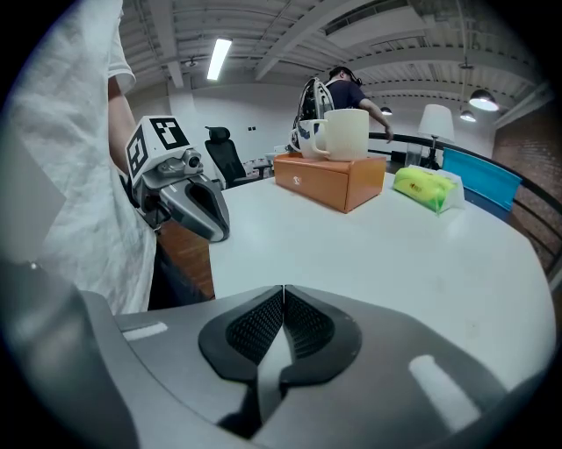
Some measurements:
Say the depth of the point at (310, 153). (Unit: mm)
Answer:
309 mm
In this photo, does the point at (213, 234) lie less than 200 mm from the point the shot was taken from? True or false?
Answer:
true
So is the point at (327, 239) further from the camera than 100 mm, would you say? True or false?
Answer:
true
